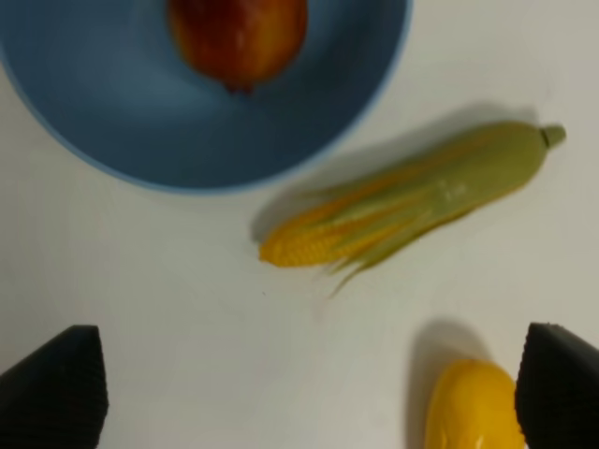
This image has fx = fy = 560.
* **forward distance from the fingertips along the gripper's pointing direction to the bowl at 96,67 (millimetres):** 240
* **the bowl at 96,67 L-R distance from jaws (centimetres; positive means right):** -11.9
